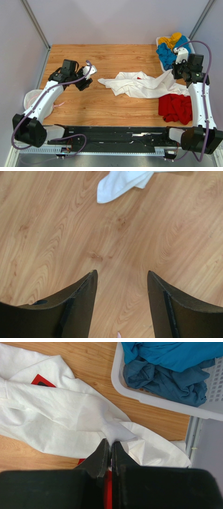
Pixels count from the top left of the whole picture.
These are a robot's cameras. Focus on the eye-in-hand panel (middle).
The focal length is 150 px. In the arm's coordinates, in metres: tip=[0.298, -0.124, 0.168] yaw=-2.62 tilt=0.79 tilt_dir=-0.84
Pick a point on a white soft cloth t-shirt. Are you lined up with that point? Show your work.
White soft cloth t-shirt: pixel (122, 183)
Where the gripper would land if it went straight down: (138, 257)
Gap right in the picture ≈ -0.028 m
Gap up in the picture ≈ 0.132 m
Picture right, in the arm's axes = (cos(yaw), sin(yaw)) = (cos(-2.62), sin(-2.62)) = (-0.867, -0.498)
Picture up, in the arm's axes = (-sin(yaw), cos(yaw)) = (0.498, -0.867)
Move = gap right × picture right + gap up × picture up = -0.028 × (-0.867, -0.498) + 0.132 × (0.498, -0.867) = (0.090, -0.101) m
Target = tip + move = (0.298, -0.124) + (0.090, -0.101) = (0.388, -0.225) m
Length of the move = √(0.090² + (-0.101)²) = 0.135 m
Lined up (within 0.02 m)? 0.135 ≥ 0.02, so no
